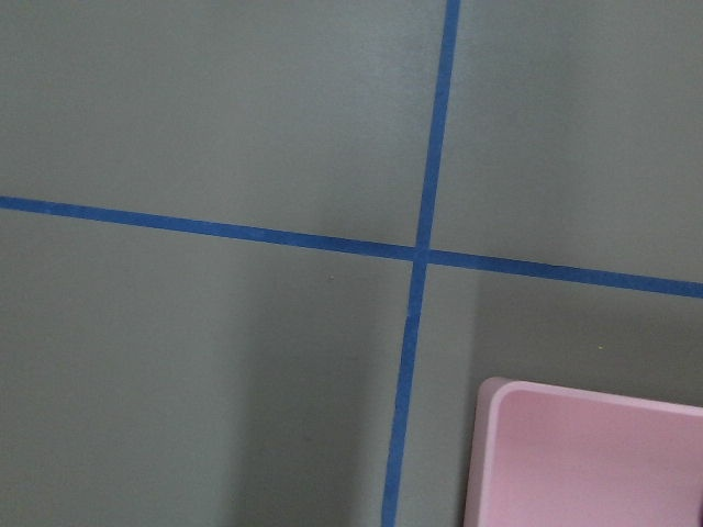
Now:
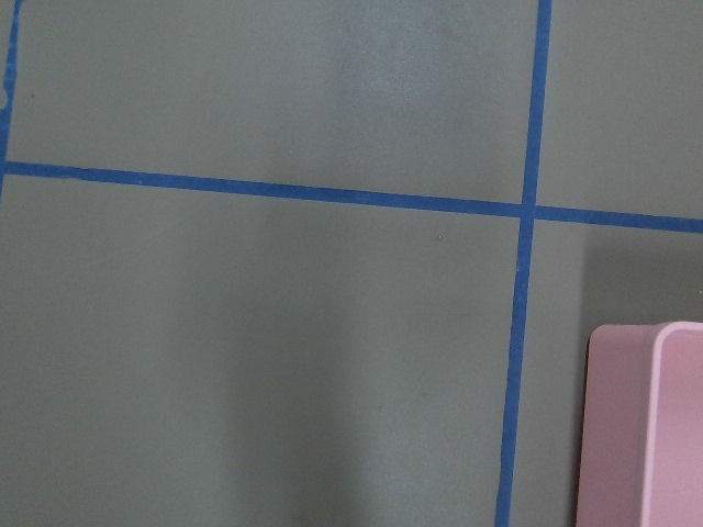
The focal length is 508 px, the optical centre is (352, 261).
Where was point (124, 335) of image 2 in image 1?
[22, 360]
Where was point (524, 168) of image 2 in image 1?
[420, 211]
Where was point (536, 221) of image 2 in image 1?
[429, 265]
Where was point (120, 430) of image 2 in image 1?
[11, 454]
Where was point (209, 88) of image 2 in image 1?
[120, 123]
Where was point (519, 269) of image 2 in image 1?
[409, 314]
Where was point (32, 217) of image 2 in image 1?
out of view
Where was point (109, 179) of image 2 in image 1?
[22, 208]
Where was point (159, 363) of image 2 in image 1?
[52, 390]
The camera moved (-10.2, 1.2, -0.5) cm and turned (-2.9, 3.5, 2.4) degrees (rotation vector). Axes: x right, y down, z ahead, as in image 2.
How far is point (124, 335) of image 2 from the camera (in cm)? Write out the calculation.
Same point in image 1: (22, 360)
Lens distortion: small
Without the rotation = (22, 360) rotated by (2.9, -3.5, -2.4) degrees = (-16, 352)
Disparity in x = -16 - 124 = -140 px
Pixels from centre = -16 - 352 = -368 px
Depth = (focal length × move right - pixels from centre × move ahead) / disparity = (508 × (-10.2) - (-368) × (-0.5)) / (-140) = (-5181.6 - 184) / (-140) = -5365.6 / (-140) = 38.3 cm
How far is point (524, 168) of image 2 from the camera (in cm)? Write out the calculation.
Same point in image 1: (420, 211)
Lens distortion: small
Without the rotation = (420, 211) rotated by (2.9, -3.5, -2.4) degrees = (386, 183)
Disparity in x = 386 - 524 = -138 px
Pixels from centre = 386 - 352 = 34 px
Depth = (focal length × move right - pixels from centre × move ahead) / disparity = (508 × (-10.2) - 34 × (-0.5)) / (-138) = (-5181.6 - (-17)) / (-138) = -5164.6 / (-138) = 37.4 cm
